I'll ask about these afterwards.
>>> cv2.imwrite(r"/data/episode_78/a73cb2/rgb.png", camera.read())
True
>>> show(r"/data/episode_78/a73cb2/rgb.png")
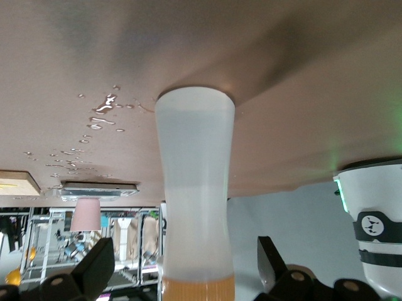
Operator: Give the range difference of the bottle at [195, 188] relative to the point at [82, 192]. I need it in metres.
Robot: -0.438 m
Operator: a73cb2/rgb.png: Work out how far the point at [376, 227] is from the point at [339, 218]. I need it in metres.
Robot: 1.014 m
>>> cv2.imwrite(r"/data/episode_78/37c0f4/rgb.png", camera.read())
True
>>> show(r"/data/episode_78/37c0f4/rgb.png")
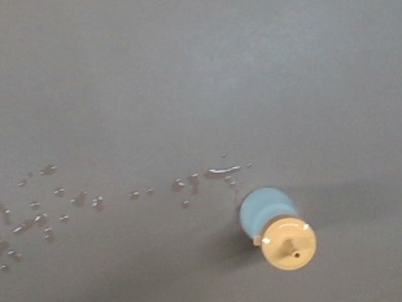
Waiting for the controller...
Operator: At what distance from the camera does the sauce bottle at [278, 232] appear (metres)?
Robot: 0.497 m
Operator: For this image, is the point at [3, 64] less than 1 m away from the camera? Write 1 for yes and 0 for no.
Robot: 1
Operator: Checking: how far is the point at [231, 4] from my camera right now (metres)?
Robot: 0.641 m
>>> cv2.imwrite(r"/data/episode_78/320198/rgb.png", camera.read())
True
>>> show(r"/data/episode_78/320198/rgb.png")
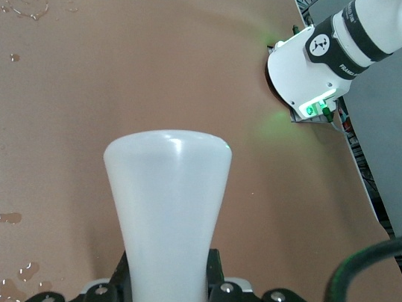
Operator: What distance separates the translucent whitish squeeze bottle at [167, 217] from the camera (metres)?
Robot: 0.127 m
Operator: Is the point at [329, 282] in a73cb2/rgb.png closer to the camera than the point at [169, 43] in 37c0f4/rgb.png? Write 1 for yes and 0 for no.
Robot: 0
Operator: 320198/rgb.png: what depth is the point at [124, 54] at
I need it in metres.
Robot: 0.421 m
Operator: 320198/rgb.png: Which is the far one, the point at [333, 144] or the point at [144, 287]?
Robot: the point at [333, 144]
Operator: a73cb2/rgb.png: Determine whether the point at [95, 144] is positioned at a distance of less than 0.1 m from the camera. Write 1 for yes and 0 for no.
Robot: 0
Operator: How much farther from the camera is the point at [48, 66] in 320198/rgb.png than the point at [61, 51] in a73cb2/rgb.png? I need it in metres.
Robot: 0.202 m
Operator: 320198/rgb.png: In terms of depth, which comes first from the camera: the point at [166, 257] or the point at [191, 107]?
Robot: the point at [166, 257]
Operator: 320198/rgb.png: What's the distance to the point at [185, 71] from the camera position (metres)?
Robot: 0.480 m
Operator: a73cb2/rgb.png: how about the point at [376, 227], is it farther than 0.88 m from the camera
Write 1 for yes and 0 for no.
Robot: 0
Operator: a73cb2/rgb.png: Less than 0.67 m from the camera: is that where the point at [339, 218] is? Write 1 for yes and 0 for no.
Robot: 0
